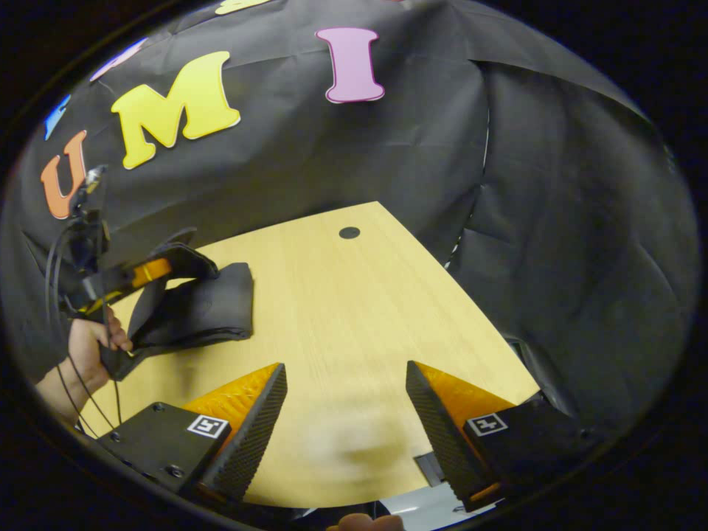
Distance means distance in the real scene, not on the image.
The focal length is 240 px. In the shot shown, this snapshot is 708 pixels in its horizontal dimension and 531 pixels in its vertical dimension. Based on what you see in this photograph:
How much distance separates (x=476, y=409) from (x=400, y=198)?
634mm

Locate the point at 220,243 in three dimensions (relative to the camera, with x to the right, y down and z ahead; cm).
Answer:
(-37.0, -7.1, 58.3)

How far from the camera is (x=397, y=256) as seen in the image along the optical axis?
0.458 m

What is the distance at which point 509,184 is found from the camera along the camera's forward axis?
1.808ft

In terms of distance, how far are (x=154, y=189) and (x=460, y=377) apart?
0.786 meters

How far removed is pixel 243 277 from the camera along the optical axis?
1.415 ft

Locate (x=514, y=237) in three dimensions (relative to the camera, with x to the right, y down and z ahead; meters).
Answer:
(0.492, -0.101, 0.600)

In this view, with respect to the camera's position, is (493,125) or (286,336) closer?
(286,336)

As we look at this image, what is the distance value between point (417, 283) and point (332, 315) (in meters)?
0.158

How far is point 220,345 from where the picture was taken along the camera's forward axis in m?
0.340

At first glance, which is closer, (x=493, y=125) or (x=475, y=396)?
(x=475, y=396)

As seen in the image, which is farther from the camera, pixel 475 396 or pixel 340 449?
pixel 340 449

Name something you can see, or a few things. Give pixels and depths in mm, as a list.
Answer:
- table (344, 309): 378 mm
- jeans (204, 305): 353 mm

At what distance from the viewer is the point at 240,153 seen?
1.472ft

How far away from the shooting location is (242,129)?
0.414 m

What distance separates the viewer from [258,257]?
51.3cm

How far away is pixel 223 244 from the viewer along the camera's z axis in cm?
57.8

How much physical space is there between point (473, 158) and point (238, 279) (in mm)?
730
